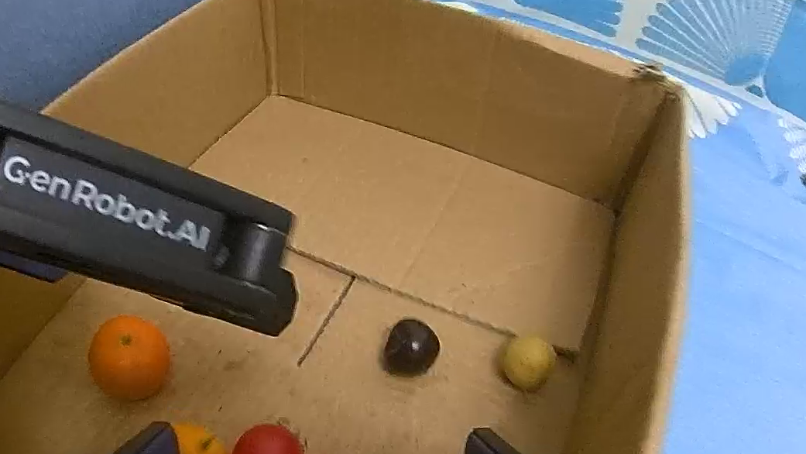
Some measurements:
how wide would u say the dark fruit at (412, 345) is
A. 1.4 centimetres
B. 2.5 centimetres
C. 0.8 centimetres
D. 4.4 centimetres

B

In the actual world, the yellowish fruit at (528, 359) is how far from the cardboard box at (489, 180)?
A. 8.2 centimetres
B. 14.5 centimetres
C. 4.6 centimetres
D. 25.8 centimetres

B

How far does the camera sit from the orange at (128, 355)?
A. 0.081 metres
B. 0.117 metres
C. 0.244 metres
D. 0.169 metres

C

